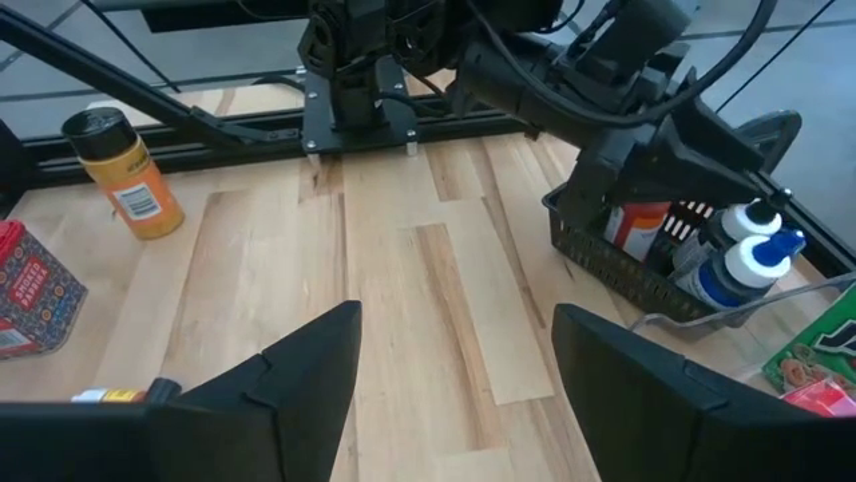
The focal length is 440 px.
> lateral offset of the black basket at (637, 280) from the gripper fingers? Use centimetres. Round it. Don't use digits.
fourteen centimetres right
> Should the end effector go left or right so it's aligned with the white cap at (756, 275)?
right
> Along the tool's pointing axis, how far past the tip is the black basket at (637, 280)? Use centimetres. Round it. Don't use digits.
nineteen centimetres
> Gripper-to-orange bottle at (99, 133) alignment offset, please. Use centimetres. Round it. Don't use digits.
twenty-six centimetres left / two centimetres up
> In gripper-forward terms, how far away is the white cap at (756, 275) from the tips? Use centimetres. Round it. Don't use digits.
fourteen centimetres
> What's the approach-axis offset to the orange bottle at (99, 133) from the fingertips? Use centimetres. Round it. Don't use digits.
twenty-four centimetres
